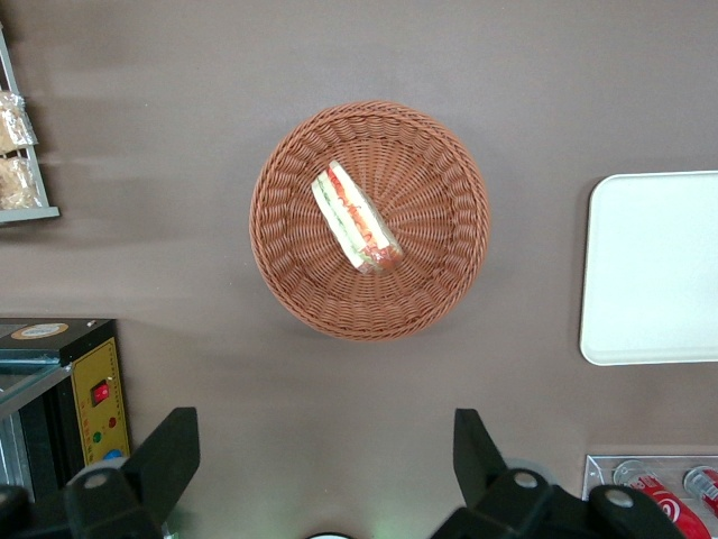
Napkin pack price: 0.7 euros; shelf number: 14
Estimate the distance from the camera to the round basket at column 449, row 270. Measured from the camera, the round basket at column 449, row 270 is 56.6 cm away.
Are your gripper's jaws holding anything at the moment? No, there is nothing between my gripper's jaws.
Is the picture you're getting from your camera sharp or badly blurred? Mostly sharp
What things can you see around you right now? A wicker basket, a wrapped sandwich, a white tray, red cans, a black and yellow machine, and wrapped items on a rack
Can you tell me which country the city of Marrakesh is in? Morocco
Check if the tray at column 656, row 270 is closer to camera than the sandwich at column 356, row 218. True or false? False
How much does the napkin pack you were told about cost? 0.7 euros
